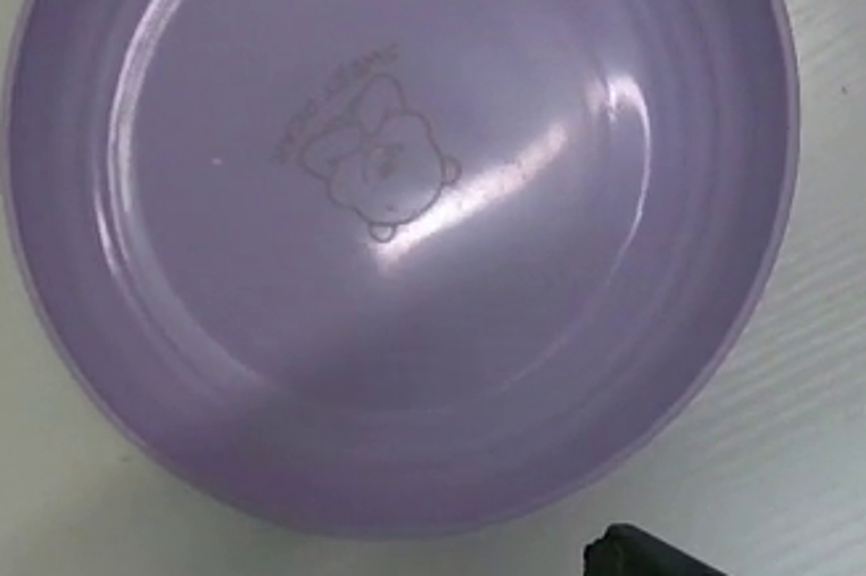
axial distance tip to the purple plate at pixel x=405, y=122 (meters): 0.15
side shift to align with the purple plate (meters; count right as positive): +0.03
